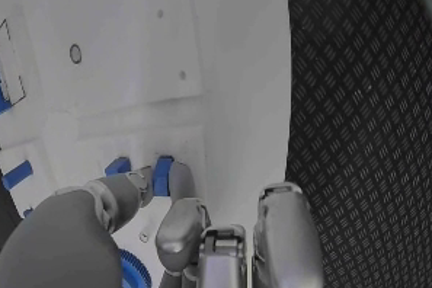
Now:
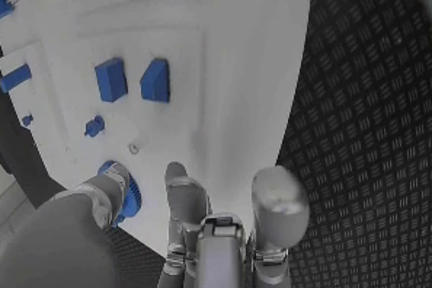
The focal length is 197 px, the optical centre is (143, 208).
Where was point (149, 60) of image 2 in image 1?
[154, 158]
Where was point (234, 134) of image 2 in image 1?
[238, 211]
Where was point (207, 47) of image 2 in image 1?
[207, 141]
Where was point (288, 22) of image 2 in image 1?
[275, 106]
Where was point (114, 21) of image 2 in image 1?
[117, 123]
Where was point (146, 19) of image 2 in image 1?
[148, 121]
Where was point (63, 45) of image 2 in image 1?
[65, 145]
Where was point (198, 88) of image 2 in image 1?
[203, 178]
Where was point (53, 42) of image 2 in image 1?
[54, 142]
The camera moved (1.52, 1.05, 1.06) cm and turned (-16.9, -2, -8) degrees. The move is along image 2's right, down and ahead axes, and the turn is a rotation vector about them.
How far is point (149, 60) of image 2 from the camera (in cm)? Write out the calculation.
Match in image 1: (154, 158)
Lens distortion: too large to triangulate
Depth by eye ~ 10.9 cm
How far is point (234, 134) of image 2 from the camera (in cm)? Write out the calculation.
Match in image 1: (238, 211)
Lens distortion: too large to triangulate
Depth by eye ~ 10.8 cm
